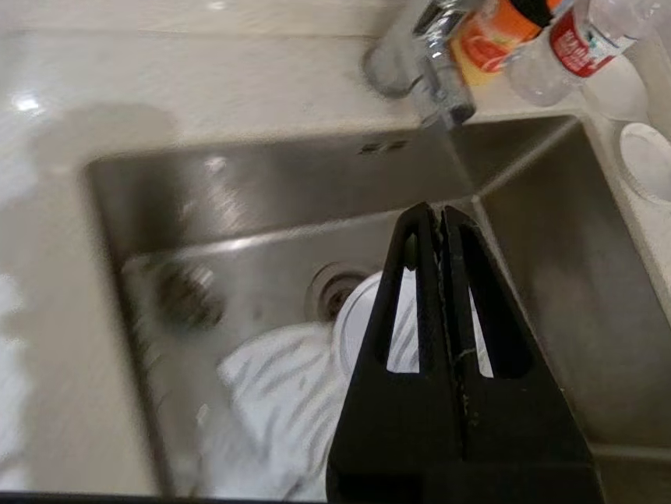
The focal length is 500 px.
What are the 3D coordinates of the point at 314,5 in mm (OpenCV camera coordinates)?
(-16, -199, 404)

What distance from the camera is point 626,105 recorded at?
56.5cm

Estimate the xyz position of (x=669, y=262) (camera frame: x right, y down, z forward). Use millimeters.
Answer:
(372, 12, 520)

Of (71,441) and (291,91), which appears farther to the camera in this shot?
(291,91)

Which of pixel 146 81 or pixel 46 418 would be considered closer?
pixel 46 418

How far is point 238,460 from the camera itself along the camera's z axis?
20.63 inches

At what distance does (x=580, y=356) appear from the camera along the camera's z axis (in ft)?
1.997

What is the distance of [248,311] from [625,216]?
43.7 cm

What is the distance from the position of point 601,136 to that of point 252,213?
0.406m

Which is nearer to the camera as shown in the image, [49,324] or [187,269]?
[49,324]

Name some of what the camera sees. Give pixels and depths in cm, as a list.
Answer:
- steel sink (263, 189): 48.2 cm
- white cloth (278, 406): 54.2 cm

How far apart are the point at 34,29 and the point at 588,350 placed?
63.3 cm

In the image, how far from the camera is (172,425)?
0.519 metres

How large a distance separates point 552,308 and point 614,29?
0.355 meters

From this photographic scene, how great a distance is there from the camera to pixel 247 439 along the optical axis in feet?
1.739

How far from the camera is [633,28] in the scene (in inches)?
15.69

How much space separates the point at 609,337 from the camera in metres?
0.568

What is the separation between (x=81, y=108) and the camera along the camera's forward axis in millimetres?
358
